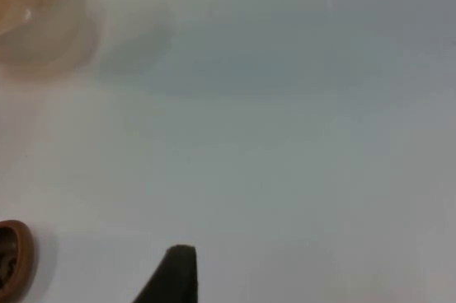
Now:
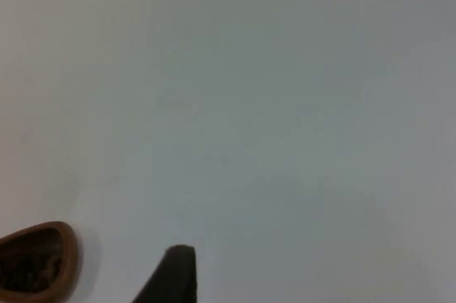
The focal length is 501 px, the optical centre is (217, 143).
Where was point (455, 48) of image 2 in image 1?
[419, 51]
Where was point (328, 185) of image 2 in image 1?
[292, 185]
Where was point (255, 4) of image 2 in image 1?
[224, 3]
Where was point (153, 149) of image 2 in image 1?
[116, 147]
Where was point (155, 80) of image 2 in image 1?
[120, 76]
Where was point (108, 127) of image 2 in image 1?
[70, 123]
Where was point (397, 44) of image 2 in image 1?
[363, 46]
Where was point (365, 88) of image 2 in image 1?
[331, 89]
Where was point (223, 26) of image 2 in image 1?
[192, 24]
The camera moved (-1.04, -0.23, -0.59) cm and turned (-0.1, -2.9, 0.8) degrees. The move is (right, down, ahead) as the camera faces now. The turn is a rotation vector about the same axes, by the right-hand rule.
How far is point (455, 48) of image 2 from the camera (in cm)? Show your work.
Same point in image 1: (419, 51)
Lens distortion: small
Corrected for the turn = (419, 51) rotated by (0.1, 2.9, -0.8) degrees = (448, 45)
Parallax in x = 448 - 455 = -7 px, too small to triangulate
Depth ≈ 56.8 cm
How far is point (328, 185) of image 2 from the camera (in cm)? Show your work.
Same point in image 1: (292, 185)
Lens distortion: small
Corrected for the turn = (292, 185) rotated by (0.1, 2.9, -0.8) degrees = (319, 183)
Parallax in x = 319 - 328 = -9 px, too small to triangulate
Depth ≈ 46.7 cm
